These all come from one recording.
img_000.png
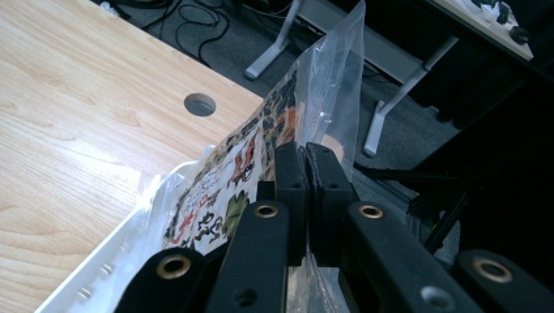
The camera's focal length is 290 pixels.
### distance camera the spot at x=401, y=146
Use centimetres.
155.6 cm.

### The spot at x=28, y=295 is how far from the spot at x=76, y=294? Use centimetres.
4.7 cm.

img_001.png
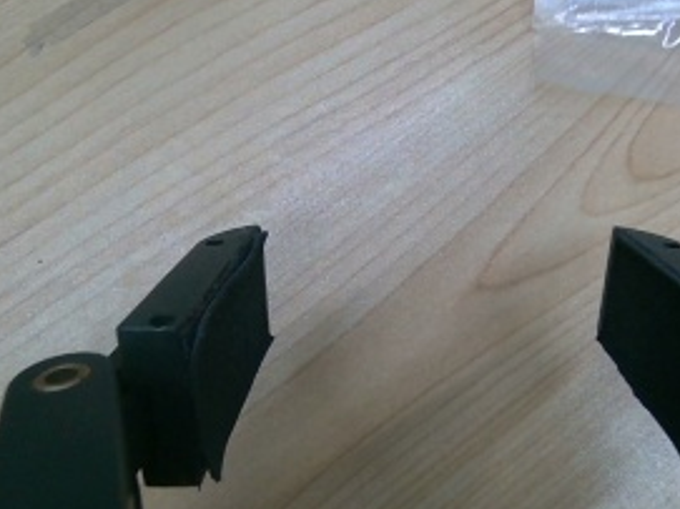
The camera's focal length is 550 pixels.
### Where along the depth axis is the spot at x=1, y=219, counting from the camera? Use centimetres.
13.4 cm.

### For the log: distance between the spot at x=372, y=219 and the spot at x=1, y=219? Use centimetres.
8.7 cm.

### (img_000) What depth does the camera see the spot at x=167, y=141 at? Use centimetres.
39.2 cm.

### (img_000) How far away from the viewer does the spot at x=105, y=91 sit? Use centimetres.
39.9 cm.

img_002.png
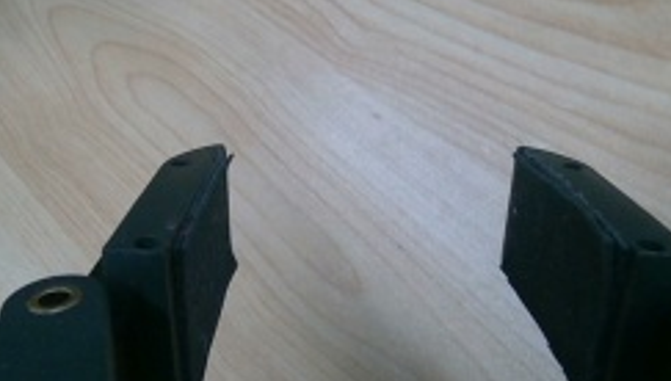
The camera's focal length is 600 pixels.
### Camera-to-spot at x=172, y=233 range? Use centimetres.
7.6 cm.

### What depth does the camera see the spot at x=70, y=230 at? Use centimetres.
16.5 cm.

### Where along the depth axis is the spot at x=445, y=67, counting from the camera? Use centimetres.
18.1 cm.

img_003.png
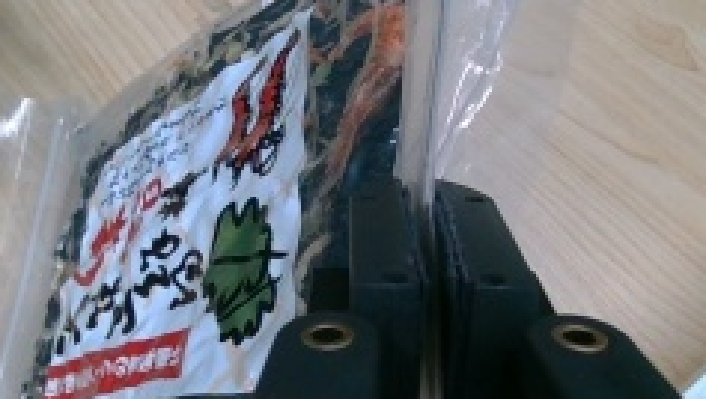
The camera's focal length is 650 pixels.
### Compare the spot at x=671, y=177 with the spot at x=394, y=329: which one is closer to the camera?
The spot at x=394, y=329.

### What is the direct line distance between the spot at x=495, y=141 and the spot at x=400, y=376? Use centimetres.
23.0 cm.

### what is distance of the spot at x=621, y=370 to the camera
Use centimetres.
6.6 cm.

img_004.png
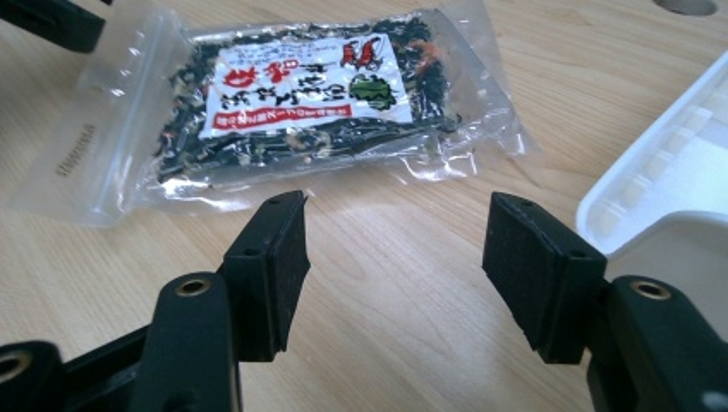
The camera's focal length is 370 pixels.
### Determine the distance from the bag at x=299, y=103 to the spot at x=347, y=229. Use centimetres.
8.2 cm.

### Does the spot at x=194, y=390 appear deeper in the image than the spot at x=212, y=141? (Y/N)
N.

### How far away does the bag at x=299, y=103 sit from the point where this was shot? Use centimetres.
21.4 cm.

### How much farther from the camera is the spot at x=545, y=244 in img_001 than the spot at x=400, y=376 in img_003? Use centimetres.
4.1 cm.

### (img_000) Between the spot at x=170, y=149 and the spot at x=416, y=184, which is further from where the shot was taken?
The spot at x=416, y=184.

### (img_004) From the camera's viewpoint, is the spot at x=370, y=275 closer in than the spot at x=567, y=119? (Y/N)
Y.

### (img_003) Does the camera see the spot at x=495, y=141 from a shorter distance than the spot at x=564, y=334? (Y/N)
N.

